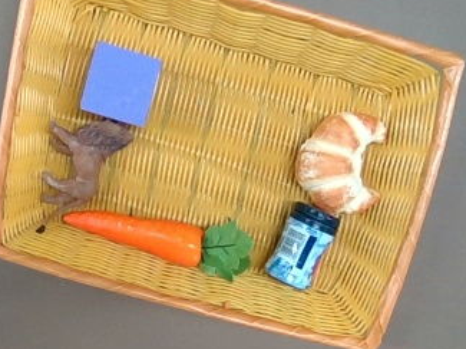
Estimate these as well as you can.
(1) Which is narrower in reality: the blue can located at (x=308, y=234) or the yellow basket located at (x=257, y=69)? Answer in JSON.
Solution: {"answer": "blue can"}
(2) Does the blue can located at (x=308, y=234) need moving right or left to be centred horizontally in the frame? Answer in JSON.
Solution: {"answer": "left"}
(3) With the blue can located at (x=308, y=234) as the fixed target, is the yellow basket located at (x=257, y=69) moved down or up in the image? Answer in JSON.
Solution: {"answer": "down"}
